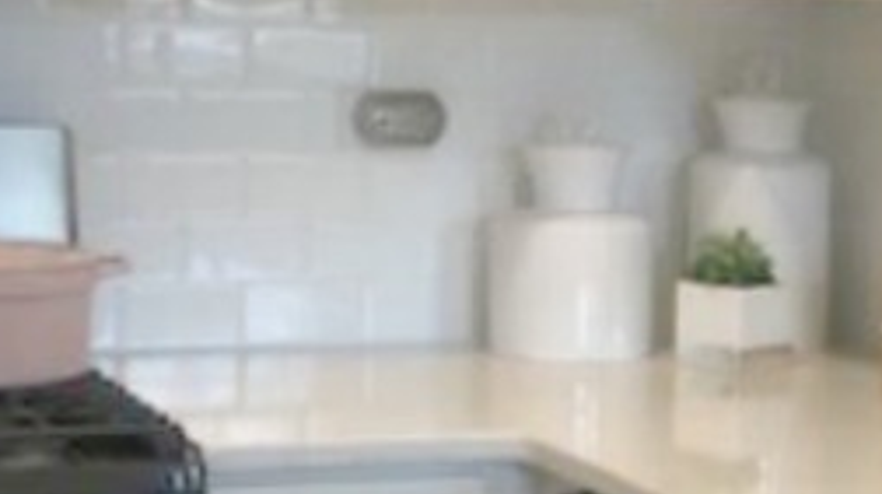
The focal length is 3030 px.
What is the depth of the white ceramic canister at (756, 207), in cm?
349.4
